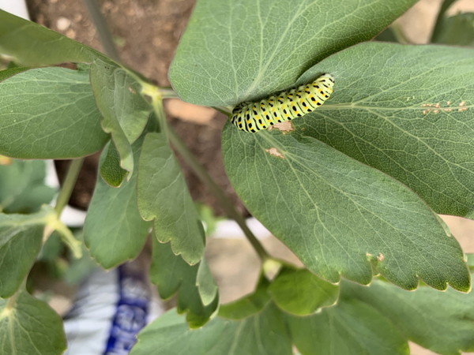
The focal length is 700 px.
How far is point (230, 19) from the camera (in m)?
0.16
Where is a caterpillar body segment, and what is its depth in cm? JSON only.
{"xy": [283, 105], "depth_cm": 19.8}
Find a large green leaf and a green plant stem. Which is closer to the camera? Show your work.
Large green leaf: pixel (341, 212), depth ≈ 20.2 cm
Green plant stem: pixel (216, 192), depth ≈ 26.1 cm
Depths: 20.2 < 26.1
Answer: large green leaf
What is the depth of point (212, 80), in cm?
18.5
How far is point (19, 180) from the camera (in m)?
0.29
